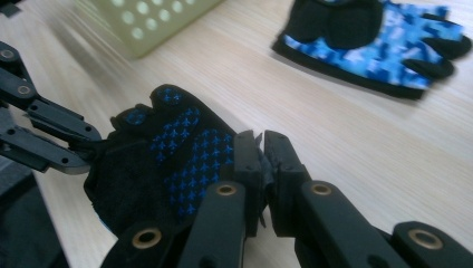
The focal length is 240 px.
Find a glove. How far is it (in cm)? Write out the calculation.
Pixel: (158, 159)
Edges: (94, 208), (224, 121)
Size in the image = sqrt((224 - 94)^2 + (208 - 121)^2) = 156 px
Physical size: about 7.5 cm
Depth = focal length * physical size / size in the image = 240 * 7.5 / 156 = 11.5 cm
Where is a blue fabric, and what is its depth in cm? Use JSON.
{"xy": [373, 61], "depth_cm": 16.0}
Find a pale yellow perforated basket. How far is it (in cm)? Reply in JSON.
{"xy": [142, 22], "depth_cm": 21.0}
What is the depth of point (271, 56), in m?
0.199
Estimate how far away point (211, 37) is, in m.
0.228
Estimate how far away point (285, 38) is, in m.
0.185
